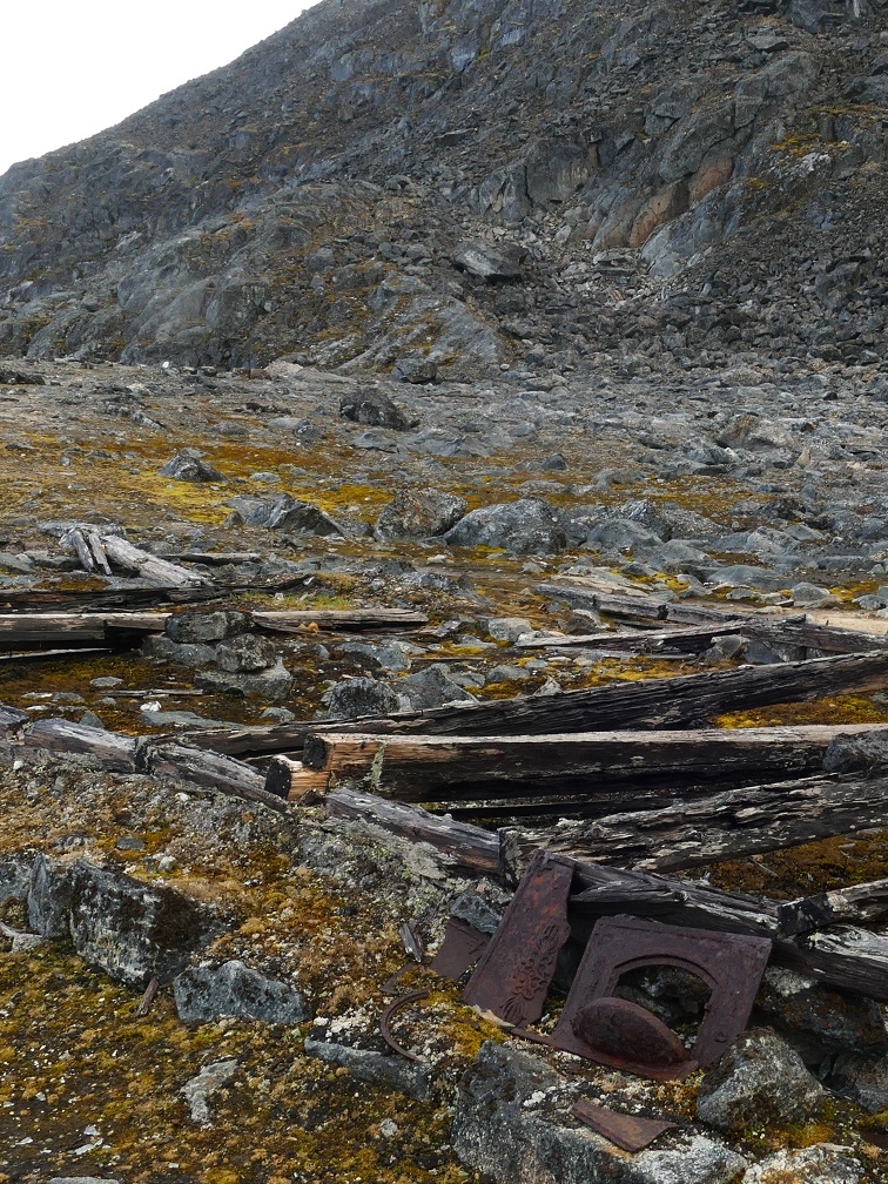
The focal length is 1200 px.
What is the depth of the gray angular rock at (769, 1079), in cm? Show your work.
Opposite edges: (698, 1095), (826, 1095)
True size ≈ 32.6 cm
Apparent size = 826 - 698 = 128 px
Distance = focal length * true size / apparent size = 1200 * 32.6 / 128 = 305.6 cm
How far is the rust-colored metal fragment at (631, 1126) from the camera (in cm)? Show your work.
Opposite edges: (574, 1101), (674, 1128)
True size ≈ 25.3 cm
Apparent size = sqrt((674 - 574)^2 + (1128 - 1101)^2) = 104 px
Distance = focal length * true size / apparent size = 1200 * 25.3 / 104 = 291.9 cm
